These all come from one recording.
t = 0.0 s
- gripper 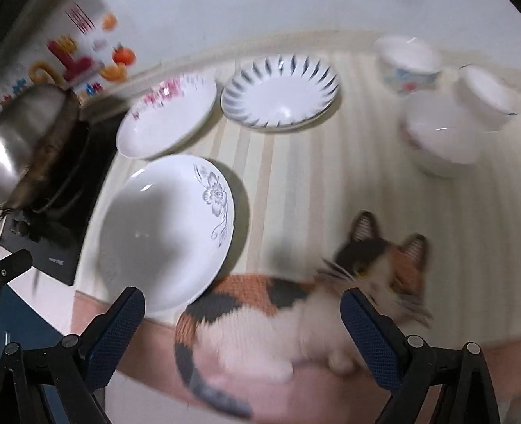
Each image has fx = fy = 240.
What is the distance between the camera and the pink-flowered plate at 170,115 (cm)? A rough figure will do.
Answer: 39
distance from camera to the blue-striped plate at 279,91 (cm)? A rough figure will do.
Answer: 35
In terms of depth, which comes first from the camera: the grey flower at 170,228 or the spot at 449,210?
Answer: spot at 449,210
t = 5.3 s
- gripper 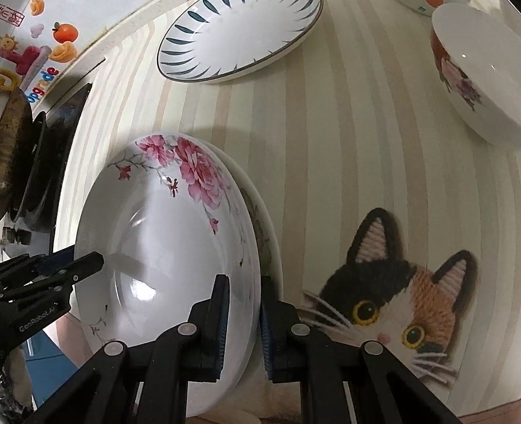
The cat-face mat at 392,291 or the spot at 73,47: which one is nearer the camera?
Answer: cat-face mat at 392,291
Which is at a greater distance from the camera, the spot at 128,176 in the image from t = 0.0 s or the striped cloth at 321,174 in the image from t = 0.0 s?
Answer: spot at 128,176 in the image from t = 0.0 s
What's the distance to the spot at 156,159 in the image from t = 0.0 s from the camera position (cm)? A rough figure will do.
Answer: 35
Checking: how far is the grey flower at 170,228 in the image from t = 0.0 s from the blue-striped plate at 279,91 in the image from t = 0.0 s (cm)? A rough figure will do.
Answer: 26
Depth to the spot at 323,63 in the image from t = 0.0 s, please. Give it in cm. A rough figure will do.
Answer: 32
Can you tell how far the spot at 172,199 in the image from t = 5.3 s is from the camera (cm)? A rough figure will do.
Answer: 16
